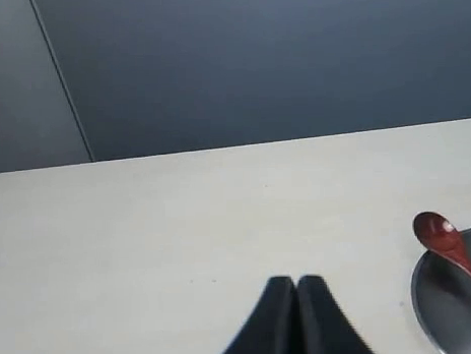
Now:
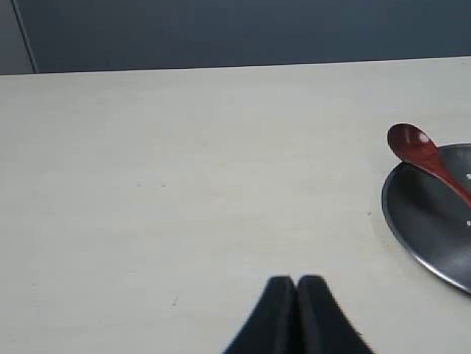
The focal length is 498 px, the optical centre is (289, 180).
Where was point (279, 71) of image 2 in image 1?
[309, 145]
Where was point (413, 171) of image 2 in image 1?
[440, 258]
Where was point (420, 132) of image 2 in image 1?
[444, 220]
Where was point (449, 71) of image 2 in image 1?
[470, 135]
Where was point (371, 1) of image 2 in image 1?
[392, 60]
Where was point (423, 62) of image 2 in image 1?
[445, 126]
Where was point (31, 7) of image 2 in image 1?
[80, 90]
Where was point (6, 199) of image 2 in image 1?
[77, 302]
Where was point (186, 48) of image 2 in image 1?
[220, 115]
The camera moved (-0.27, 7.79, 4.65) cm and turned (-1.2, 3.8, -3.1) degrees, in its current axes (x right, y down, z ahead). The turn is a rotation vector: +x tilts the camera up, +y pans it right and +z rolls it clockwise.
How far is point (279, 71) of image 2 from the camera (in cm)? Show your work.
In image 1: (309, 145)
Lens distortion: small
With the camera's turn undone = (309, 145) rotated by (1.2, -3.8, 3.1) degrees = (278, 135)
Parallax in y = 135 - 71 = 64 px
Pixels from centre = 135 - 180 = -45 px
Depth = (focal length * move down - pixels from centre * move ahead) / parallax = (498 * 7.79 - (-45) * 4.65) / 64 = (3879.42 - (-209.25)) / 64 = 4088.67 / 64 = 63.9 cm
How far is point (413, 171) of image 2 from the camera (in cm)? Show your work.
In image 1: (440, 258)
Lens distortion: small
With the camera's turn undone = (440, 258) rotated by (1.2, -3.8, 3.1) degrees = (400, 253)
Parallax in y = 253 - 171 = 82 px
Pixels from centre = 253 - 180 = 73 px
Depth = (focal length * move down - pixels from centre * move ahead) / parallax = (498 * 7.79 - 73 * 4.65) / 82 = (3879.42 - 339.45) / 82 = 3539.97 / 82 = 43.2 cm
